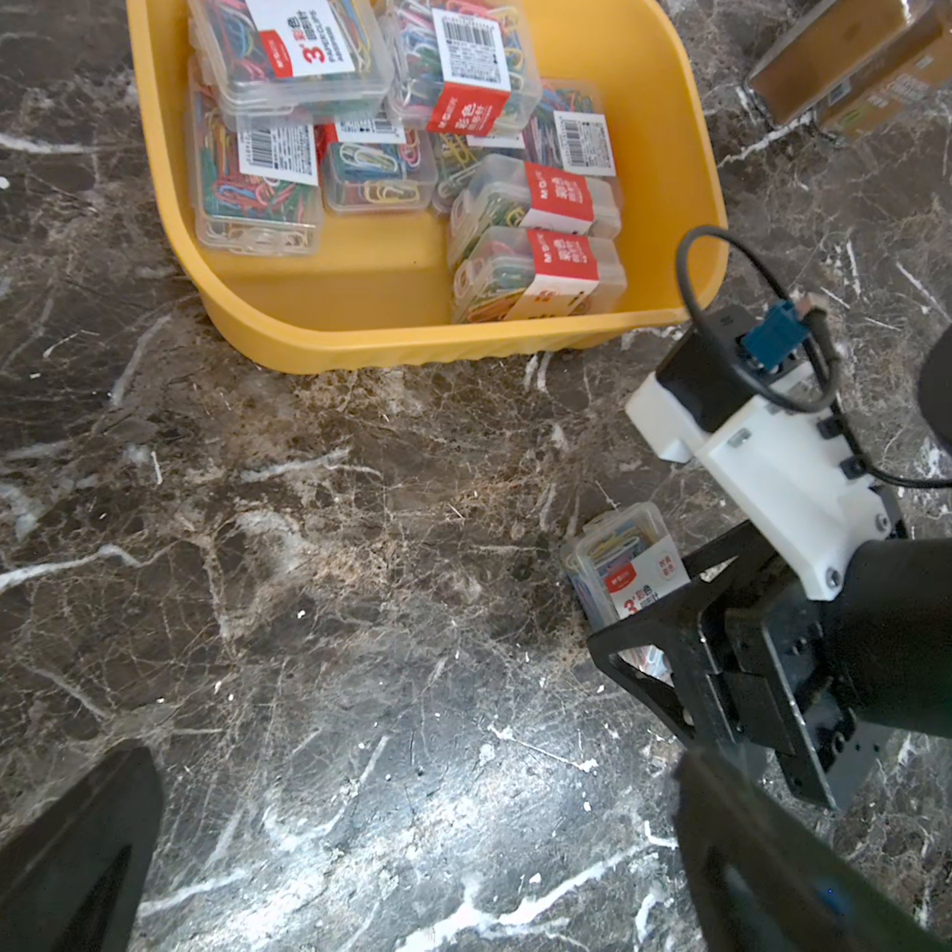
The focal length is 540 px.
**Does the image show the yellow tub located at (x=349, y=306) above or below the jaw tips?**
above

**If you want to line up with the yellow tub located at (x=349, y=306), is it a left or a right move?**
left

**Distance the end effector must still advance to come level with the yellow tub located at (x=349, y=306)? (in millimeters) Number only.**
189

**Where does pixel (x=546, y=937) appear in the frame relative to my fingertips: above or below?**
below

